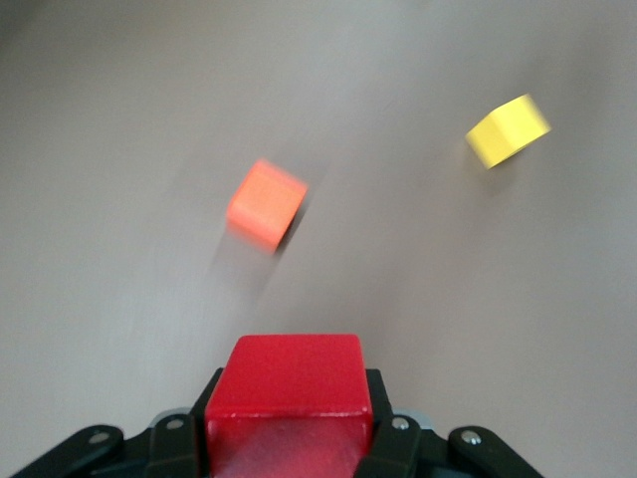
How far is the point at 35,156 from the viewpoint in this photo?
32.9 centimetres

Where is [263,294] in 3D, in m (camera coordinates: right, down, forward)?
(-0.052, 0.045, 0.343)

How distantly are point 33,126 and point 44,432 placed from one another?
0.251 meters

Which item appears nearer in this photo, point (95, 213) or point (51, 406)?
point (51, 406)

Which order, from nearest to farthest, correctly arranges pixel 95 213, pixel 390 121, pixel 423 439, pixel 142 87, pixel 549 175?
1. pixel 423 439
2. pixel 95 213
3. pixel 142 87
4. pixel 390 121
5. pixel 549 175

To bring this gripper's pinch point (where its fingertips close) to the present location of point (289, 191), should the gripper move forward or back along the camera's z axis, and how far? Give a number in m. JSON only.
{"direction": "forward", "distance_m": 0.161}

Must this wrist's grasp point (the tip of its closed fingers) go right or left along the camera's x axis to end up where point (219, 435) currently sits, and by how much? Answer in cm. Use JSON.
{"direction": "left", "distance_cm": 2.1}

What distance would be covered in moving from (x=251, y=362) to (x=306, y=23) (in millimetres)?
413

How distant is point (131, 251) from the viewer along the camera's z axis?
0.326m

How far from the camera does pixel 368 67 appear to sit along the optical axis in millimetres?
439

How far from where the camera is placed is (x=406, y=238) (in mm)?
391

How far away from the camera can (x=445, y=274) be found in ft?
1.283

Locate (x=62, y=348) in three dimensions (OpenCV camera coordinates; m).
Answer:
(-0.201, 0.081, 0.296)

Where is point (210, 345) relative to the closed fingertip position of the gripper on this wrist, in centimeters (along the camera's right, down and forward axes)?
(-8.2, 2.3, 15.7)

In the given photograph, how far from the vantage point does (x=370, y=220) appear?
387mm

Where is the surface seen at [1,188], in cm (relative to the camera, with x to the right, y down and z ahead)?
(-26.4, -4.5, 31.6)

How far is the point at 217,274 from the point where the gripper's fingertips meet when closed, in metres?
0.195

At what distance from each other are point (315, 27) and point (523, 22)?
301mm

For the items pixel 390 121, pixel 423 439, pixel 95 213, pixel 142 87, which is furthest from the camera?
pixel 390 121

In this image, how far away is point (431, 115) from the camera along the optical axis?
1.450 feet

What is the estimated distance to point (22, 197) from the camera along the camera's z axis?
31.7 cm

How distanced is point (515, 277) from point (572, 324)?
8.1 cm

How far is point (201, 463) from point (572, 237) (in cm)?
46.8

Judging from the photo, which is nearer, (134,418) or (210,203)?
(134,418)

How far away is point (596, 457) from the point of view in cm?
37.5

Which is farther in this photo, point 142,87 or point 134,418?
point 142,87

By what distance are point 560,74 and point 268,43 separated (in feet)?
1.283
